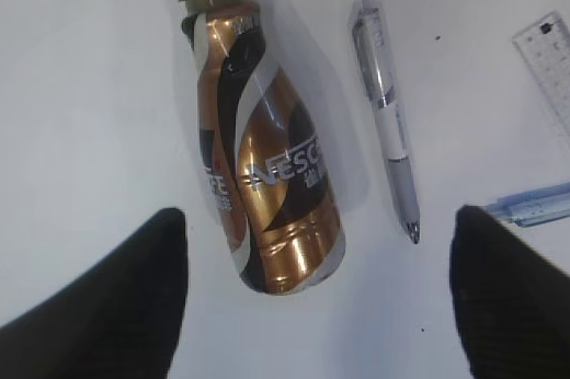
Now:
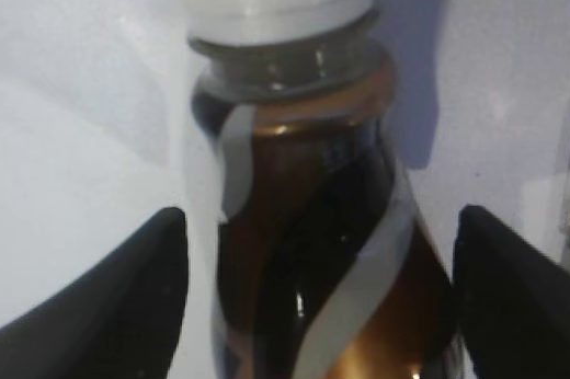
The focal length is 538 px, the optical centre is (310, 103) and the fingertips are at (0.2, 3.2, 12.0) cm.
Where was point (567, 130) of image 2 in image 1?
[343, 37]
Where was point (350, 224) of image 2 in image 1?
[250, 55]
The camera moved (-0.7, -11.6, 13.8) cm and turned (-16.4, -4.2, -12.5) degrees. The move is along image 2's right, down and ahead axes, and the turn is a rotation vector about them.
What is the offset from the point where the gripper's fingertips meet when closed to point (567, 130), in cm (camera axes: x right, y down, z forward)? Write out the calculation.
Match in image 1: (343, 37)
Lens distortion: small
Corrected for the turn = (343, 37) rotated by (16.4, 4.2, 12.5) degrees = (420, -115)
Shift in y = -115 − 130 = -245 px
Pixels from centre = -115 − 103 = -218 px
Depth = (focal length × move down − pixels from centre × move ahead) / shift = (538 × (-11.6) − (-218) × 13.8) / (-245) = (-6240.8 − (-3008.4)) / (-245) = -3232.4 / (-245) = 13.2 cm
Right of the camera = (x − centre x) × depth / focal length = (567 − 310) × 13.2 / 538 = 6.3 cm
Down from the camera = (y − centre y) × depth / focal length = (130 − 103) × 13.2 / 538 = 0.7 cm
Offset = (right, down, depth) − fingertips = (6.3, 0.7, 13.2) − (0.2, 3.2, 12.0) = (6.1, -2.5, 1.2) cm
Between the fingers? no
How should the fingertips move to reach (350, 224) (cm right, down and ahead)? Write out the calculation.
Match in image 1: (250, 55)
Lens distortion: small
Corrected for the turn = (250, 55) rotated by (16.4, 4.2, 12.5) degrees = (317, -116)
Shift in y = -116 − 224 = -340 px
Pixels from centre = -116 − 103 = -219 px
Depth = (focal length × move down − pixels from centre × move ahead) / shift = (538 × (-11.6) − (-219) × 13.8) / (-340) = (-6240.8 − (-3022.2)) / (-340) = -3218.6 / (-340) = 9.5 cm
Right of the camera = (x − centre x) × depth / focal length = (350 − 310) × 9.5 / 538 = 0.7 cm
Down from the camera = (y − centre y) × depth / focal length = (224 − 103) × 9.5 / 538 = 2.1 cm
Offset = (right, down, depth) − fingertips = (0.7, 2.1, 9.5) − (0.2, 3.2, 12.0) = (0.5, -1.1, -2.5) cm
Between the fingers? no
